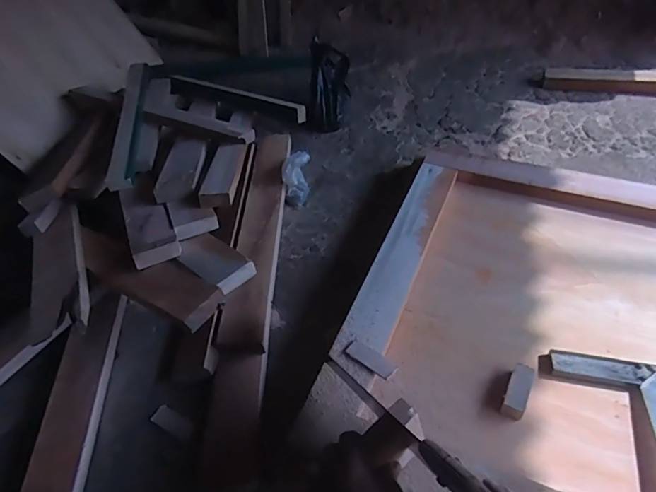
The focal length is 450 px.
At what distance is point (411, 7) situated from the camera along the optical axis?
165.4cm

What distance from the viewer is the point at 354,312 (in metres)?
0.755

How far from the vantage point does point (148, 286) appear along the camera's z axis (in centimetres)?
75.0

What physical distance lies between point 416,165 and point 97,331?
0.761 metres

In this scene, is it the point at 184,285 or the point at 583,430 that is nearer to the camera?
the point at 583,430

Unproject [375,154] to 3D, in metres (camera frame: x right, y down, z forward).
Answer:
(0.127, -0.243, 1.197)

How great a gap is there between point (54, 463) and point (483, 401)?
64.1 centimetres

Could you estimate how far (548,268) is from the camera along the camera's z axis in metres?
0.831

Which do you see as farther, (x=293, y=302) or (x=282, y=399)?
(x=293, y=302)

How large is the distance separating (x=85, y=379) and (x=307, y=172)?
0.679 meters

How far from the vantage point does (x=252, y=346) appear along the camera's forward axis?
75.5 centimetres

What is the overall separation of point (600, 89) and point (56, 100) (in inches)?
63.57

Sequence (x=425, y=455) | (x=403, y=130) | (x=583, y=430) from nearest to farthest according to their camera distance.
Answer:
(x=425, y=455) → (x=583, y=430) → (x=403, y=130)

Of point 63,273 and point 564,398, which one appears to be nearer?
point 564,398

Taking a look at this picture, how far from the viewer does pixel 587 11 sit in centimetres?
152.2

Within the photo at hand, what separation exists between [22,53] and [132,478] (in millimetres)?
1335

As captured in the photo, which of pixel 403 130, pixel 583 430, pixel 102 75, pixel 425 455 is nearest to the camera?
pixel 425 455

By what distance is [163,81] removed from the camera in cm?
147.2

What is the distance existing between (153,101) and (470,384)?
3.977 ft

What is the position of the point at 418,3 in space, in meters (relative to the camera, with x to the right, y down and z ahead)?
(0.330, -0.881, 1.638)

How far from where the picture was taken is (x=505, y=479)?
1.837ft

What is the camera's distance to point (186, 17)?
1973 millimetres

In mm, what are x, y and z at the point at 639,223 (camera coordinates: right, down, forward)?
(603, -44, 874)
